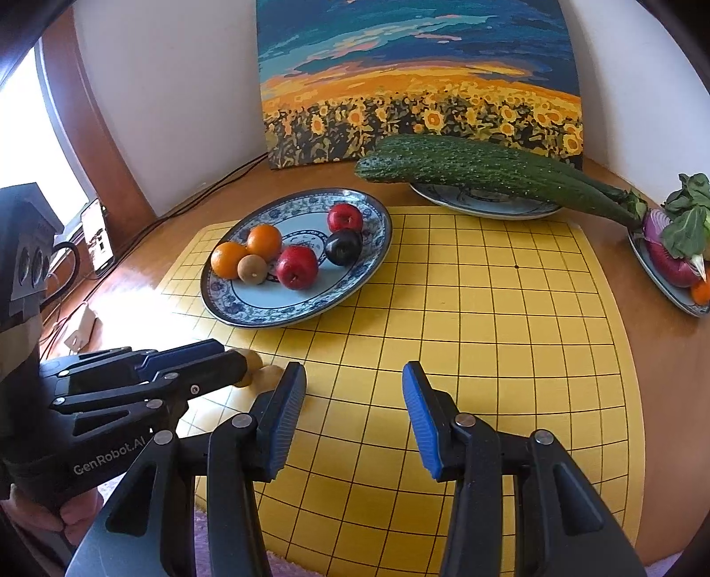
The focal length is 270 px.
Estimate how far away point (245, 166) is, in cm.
47.3
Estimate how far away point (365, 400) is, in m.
0.144
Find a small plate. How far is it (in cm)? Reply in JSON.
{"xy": [489, 205], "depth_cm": 22.5}
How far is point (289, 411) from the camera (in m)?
0.089
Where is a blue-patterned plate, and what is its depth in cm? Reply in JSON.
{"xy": [299, 215], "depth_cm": 27.1}
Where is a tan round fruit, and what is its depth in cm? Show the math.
Position in the image: (252, 269)
Edges: (252, 254), (252, 285)
Size in the image = 285 - 254 = 31 px
Physical size ≈ 2.4 cm
Depth = focal length × physical size / size in the image = 270 × 2.4 / 31 = 20.9 cm
